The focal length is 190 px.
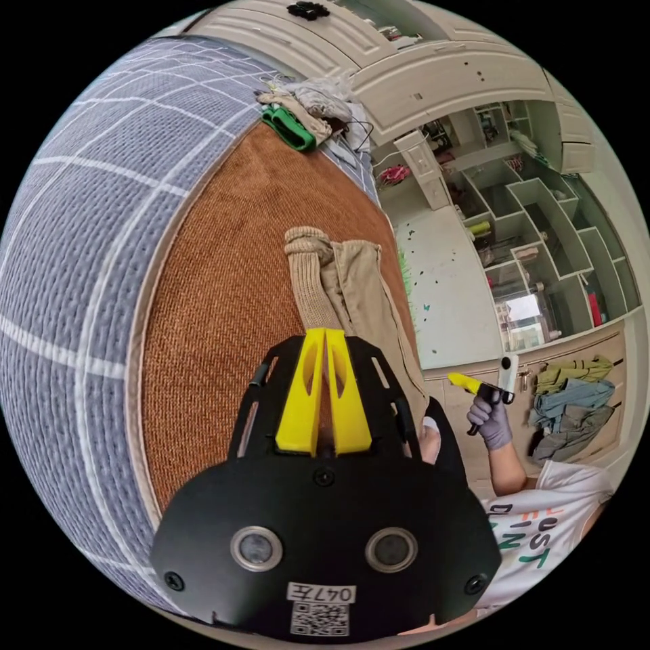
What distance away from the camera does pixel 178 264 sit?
216 mm

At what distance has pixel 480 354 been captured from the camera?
1.787 meters

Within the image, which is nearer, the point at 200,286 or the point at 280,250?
the point at 200,286

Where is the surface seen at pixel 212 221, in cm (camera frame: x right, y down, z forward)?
(-20.4, -19.2, 26.6)

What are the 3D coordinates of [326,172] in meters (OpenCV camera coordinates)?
(-0.012, -0.651, 0.628)

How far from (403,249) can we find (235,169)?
106.74 inches

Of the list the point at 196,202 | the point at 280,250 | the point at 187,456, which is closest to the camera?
the point at 187,456

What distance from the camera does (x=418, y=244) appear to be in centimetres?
241.4

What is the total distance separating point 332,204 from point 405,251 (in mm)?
2352

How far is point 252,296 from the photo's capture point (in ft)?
1.008

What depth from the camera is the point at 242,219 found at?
0.316m

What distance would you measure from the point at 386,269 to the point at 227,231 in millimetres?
670

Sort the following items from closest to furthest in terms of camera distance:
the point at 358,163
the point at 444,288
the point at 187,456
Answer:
the point at 187,456 < the point at 358,163 < the point at 444,288

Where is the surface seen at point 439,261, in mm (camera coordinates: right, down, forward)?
(1461, -928, 2177)

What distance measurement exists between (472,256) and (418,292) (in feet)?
2.845

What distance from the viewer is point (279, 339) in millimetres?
332

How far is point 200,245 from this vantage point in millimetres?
247

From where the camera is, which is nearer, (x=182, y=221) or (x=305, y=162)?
(x=182, y=221)

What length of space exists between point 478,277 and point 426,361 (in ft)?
4.002

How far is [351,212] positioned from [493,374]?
249.0 centimetres

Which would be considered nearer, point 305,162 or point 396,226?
point 305,162

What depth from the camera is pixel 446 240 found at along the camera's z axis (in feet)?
6.998

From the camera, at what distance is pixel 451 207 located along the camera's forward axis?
2.098 metres
